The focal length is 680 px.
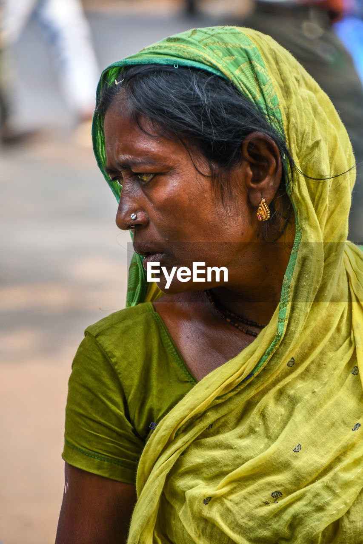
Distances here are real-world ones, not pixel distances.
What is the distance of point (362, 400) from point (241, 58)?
78cm

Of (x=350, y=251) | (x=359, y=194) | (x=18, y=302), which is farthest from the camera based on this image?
(x=18, y=302)

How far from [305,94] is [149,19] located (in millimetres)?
15623

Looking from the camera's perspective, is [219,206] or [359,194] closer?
[219,206]

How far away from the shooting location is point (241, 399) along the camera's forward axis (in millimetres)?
1482

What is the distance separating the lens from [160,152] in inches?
55.4

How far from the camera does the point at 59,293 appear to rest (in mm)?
5758

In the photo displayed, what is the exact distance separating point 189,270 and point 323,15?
3.86 m

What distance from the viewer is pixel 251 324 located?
64.1 inches

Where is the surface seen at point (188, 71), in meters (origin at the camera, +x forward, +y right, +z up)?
(1.42, 0.01, 0.42)

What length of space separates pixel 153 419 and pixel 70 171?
771 centimetres

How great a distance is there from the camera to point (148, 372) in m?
1.53

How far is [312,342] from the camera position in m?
1.55

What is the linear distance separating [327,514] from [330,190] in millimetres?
684

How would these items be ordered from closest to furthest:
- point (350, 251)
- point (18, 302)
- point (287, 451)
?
point (287, 451) < point (350, 251) < point (18, 302)

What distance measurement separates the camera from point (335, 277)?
5.15 ft

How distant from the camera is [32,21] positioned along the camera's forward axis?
14758 mm

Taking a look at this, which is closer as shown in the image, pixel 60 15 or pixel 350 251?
pixel 350 251

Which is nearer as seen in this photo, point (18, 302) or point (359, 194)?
point (359, 194)

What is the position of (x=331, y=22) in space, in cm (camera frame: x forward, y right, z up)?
(475, 104, 173)

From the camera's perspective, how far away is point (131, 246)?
1.87 metres

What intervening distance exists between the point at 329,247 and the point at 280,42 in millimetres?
3507

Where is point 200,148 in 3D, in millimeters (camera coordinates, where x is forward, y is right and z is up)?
(1419, 39, 257)
